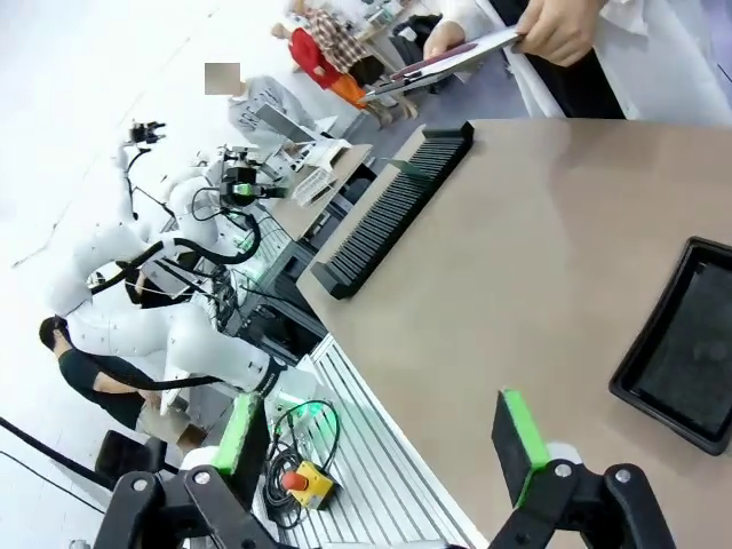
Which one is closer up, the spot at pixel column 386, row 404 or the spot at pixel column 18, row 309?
The spot at pixel column 386, row 404
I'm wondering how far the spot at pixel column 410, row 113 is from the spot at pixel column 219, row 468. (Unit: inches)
Roughly 172.2 inches
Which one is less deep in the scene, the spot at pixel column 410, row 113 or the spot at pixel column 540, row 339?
The spot at pixel column 540, row 339
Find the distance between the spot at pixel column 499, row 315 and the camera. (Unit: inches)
Roughly 21.1 inches
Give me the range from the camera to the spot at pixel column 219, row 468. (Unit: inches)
Roughly 3.9 inches
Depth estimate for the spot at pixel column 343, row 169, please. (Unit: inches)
Roughly 79.8 inches
